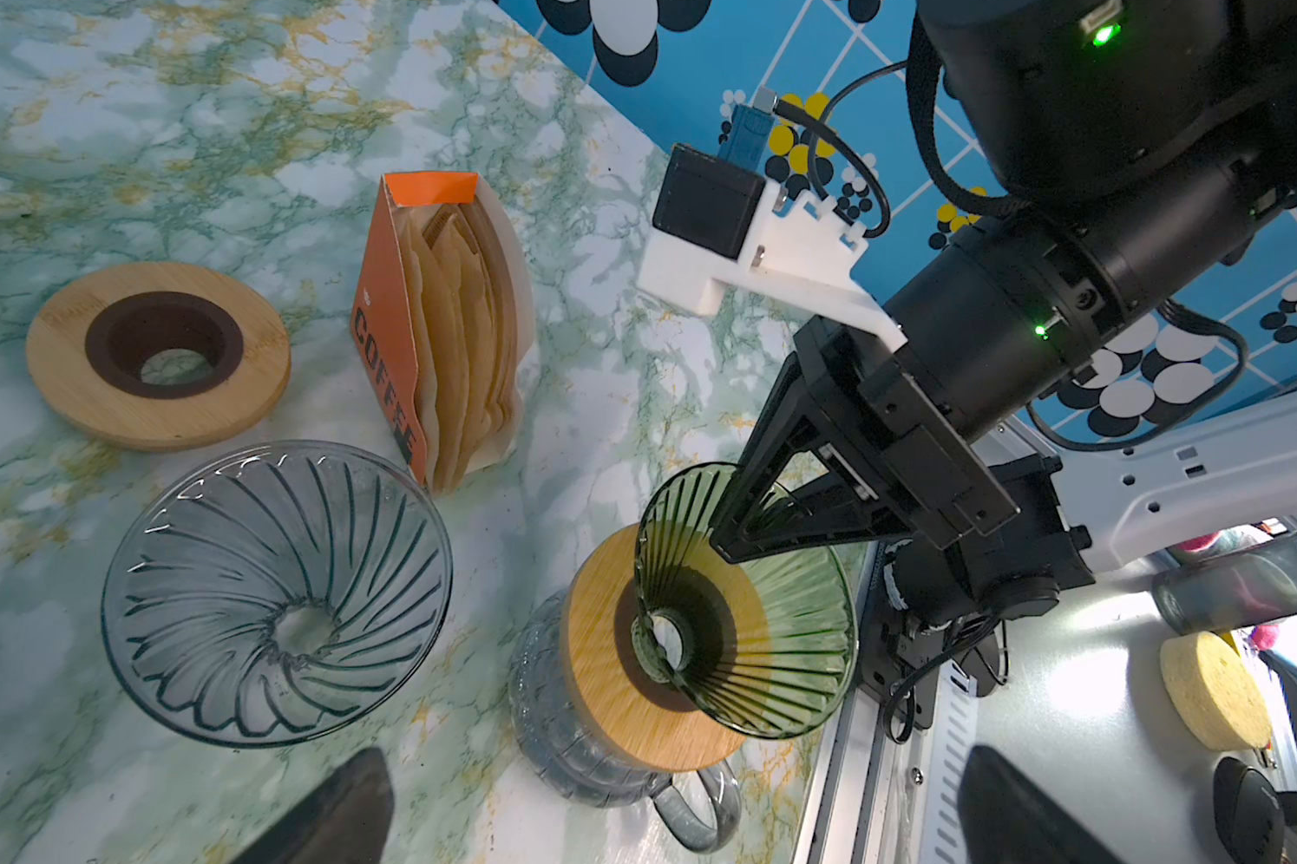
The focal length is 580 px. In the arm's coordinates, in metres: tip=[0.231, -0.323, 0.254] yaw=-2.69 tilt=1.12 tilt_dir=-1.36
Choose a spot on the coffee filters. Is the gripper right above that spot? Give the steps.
Coffee filters: at (461, 337)
Spot straight below the gripper: (440, 835)
Error right in the image ≈ -0.044 m, ignoring height (the point only appears right of the landing spot because of the viewpoint)
Error up in the image ≈ 0.198 m
Image right, in the arm's axes = (cos(yaw), sin(yaw)) = (cos(-2.69), sin(-2.69)) = (-0.900, -0.436)
Image up, in the arm's axes = (-sin(yaw), cos(yaw)) = (0.436, -0.900)
Move = error right × image right + error up × image up = -0.044 × (-0.900, -0.436) + 0.198 × (0.436, -0.900) = (0.126, -0.159) m
Goal = tip + move = (0.231, -0.323) + (0.126, -0.159) = (0.357, -0.482) m
Length of the move = √(0.126² + (-0.159)²) = 0.203 m
Lined up (within 0.02 m)? 0.203 ≥ 0.02, so no
